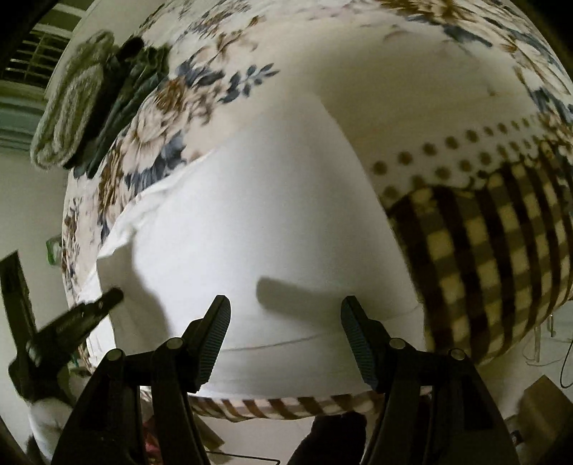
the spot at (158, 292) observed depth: 8.5 in.
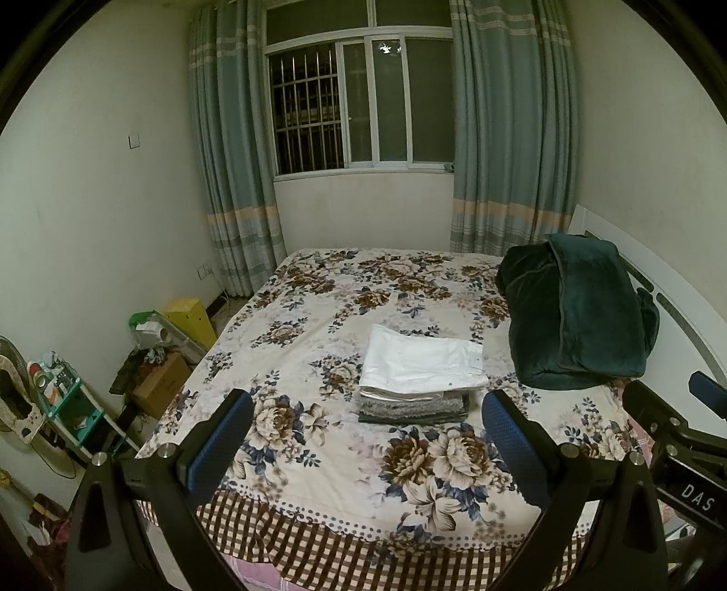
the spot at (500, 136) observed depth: 41.6 in.
